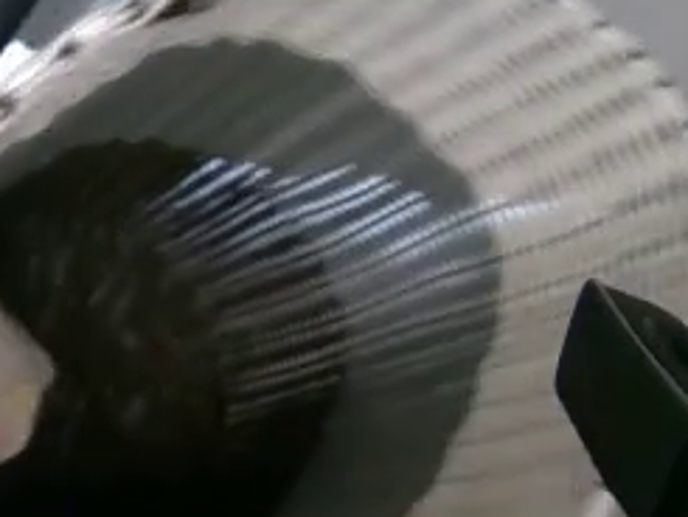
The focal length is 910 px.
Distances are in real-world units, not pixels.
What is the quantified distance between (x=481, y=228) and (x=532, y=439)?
19.0 cm

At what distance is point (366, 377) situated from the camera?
701 mm

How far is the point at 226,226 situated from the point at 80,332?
0.16m

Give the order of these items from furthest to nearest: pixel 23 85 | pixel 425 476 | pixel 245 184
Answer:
pixel 245 184, pixel 425 476, pixel 23 85

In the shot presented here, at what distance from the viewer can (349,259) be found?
0.73 m

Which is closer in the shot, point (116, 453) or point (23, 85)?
point (23, 85)

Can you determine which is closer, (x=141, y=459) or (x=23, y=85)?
(x=23, y=85)

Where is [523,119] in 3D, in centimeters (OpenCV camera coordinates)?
(10.6, -8.5, 60.1)

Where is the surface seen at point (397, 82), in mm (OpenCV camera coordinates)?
(30, -109, 595)

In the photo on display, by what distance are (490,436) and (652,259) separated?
0.14 m

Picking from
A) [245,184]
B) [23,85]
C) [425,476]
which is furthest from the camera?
[245,184]

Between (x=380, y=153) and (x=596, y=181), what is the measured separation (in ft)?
0.46

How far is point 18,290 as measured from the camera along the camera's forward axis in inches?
28.60

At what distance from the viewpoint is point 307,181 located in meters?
0.69

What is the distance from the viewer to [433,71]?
22.95 inches

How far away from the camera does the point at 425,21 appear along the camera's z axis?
54.4 centimetres

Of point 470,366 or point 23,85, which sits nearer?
point 23,85

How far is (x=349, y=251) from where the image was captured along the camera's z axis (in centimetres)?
72.5

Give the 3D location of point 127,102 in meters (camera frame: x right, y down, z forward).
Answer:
(-0.137, -0.098, 0.565)

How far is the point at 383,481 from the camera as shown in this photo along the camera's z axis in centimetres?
58.1

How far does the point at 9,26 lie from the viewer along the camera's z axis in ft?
1.49

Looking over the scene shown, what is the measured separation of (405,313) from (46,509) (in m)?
0.33

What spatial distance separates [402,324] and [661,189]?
0.657ft
